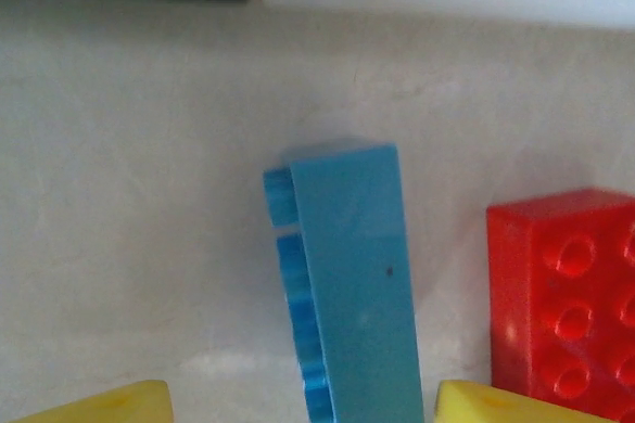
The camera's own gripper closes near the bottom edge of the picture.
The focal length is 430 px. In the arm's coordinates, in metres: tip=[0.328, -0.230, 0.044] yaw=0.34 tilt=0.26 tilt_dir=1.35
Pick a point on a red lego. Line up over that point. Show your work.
Red lego: at (578, 299)
Going straight down, the gripper lands at: (303, 401)
Error right in the picture: about 0.064 m
Error up in the picture: about 0.020 m
Picture right, in the arm's axes = (cos(yaw), sin(yaw)) = (cos(0.34), sin(0.34)) = (0.943, 0.333)
Picture up, in the arm's axes = (-sin(yaw), cos(yaw)) = (-0.333, 0.943)
Move = error right * picture right + error up * picture up = 0.064 * (0.943, 0.333) + 0.020 * (-0.333, 0.943) = (0.054, 0.040) m
New position = tip + move = (0.328, -0.230) + (0.054, 0.040) = (0.382, -0.190) m
Length of the move = sqrt(0.054^2 + 0.040^2) = 0.067 m
Lined up before the move (within 0.02 m)? 0.067 >= 0.02, so no
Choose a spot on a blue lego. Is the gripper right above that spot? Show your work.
Blue lego: at (355, 307)
Going straight down, the gripper lands at: (303, 401)
Error right in the picture: about 0.009 m
Error up in the picture: about 0.025 m
Picture right, in the arm's axes = (cos(yaw), sin(yaw)) = (cos(0.34), sin(0.34)) = (0.943, 0.333)
Picture up, in the arm's axes = (-sin(yaw), cos(yaw)) = (-0.333, 0.943)
Move = error right * picture right + error up * picture up = 0.009 * (0.943, 0.333) + 0.025 * (-0.333, 0.943) = (0.000, 0.027) m
New position = tip + move = (0.328, -0.230) + (0.000, 0.027) = (0.328, -0.203) m
Length of the move = sqrt(0.000^2 + 0.027^2) = 0.027 m
Lined up (within 0.02 m)? 0.027 >= 0.02, so no
